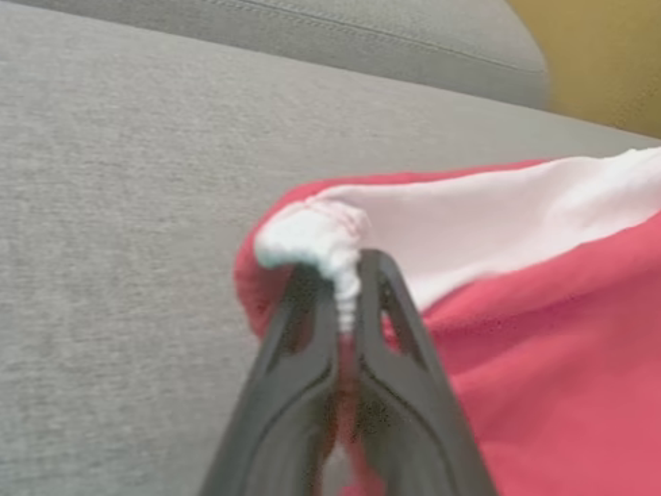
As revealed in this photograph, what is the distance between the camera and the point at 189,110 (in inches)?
9.06

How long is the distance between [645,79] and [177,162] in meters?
0.58

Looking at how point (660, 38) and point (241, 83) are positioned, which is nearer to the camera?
point (241, 83)

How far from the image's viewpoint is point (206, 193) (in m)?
0.20

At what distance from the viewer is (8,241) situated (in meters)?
0.15

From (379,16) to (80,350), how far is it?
41.8 centimetres

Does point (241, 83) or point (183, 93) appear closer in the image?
point (183, 93)

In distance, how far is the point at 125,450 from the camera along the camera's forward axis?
0.427 feet

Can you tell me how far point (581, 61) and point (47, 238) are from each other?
636 millimetres

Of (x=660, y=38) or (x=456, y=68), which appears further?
(x=660, y=38)

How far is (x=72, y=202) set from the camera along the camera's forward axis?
0.561 feet

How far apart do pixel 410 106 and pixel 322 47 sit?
0.17 metres

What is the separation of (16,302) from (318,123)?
0.15 meters

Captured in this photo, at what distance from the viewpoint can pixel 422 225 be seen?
14.1 centimetres

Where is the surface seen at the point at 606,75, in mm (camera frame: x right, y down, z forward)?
(280, -175, 652)

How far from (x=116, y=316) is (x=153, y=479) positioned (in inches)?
1.55

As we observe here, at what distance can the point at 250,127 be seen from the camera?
23.8cm

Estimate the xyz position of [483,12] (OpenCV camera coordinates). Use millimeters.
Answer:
(145, -222, 611)

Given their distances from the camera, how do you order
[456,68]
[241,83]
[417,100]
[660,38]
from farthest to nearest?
[660,38] > [456,68] > [417,100] > [241,83]

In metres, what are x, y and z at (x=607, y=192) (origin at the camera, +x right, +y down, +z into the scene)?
(0.083, -0.017, 0.195)

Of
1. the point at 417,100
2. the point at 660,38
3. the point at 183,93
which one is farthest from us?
the point at 660,38

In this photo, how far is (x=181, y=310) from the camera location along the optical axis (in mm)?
161

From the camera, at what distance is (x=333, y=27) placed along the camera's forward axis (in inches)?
18.58
